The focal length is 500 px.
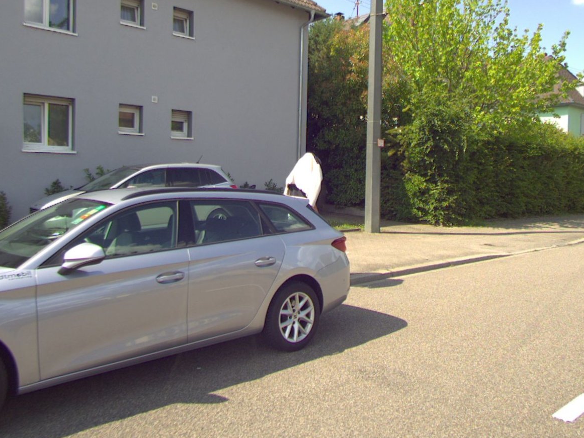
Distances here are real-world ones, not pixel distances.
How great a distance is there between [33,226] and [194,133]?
1005 centimetres

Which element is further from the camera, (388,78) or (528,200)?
(528,200)

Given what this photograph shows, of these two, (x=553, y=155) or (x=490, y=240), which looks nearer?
(x=490, y=240)

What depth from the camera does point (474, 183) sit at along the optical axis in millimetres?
17297

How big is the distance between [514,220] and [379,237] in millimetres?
8176

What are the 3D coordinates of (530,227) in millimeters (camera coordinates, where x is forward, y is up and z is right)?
(16194, -247, 7635)

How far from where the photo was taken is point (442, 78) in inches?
821

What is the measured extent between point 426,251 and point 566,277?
2802 millimetres

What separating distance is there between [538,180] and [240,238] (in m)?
19.0

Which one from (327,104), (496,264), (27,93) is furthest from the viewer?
(327,104)

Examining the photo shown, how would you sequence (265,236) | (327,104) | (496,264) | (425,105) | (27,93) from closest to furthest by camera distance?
1. (265,236)
2. (496,264)
3. (27,93)
4. (425,105)
5. (327,104)

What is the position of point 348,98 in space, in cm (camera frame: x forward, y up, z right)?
(1686, 395, 192)

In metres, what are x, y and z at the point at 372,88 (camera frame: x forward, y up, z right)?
(13.33, 3.40, 2.18)

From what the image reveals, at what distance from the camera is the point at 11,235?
14.3 ft

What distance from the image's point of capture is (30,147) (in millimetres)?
11591

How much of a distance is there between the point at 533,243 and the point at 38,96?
12.7m

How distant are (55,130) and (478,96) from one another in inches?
538

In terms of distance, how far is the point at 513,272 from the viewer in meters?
8.72

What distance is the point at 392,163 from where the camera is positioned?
17467mm

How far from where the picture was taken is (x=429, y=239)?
42.4ft

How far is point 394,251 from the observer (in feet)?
33.6

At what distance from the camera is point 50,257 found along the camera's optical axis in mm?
4635

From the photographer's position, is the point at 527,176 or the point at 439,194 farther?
the point at 527,176
